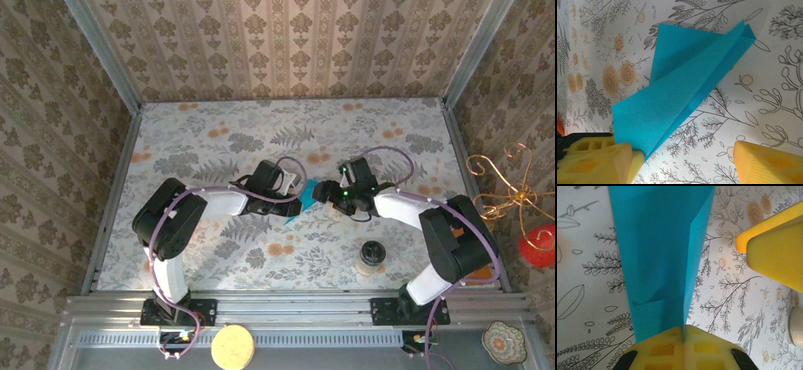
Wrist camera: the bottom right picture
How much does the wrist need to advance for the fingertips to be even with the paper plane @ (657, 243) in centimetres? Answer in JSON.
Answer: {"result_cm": 4.0}
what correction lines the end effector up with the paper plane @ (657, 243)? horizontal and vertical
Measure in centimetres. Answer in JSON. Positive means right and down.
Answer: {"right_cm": -2.0, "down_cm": -4.7}
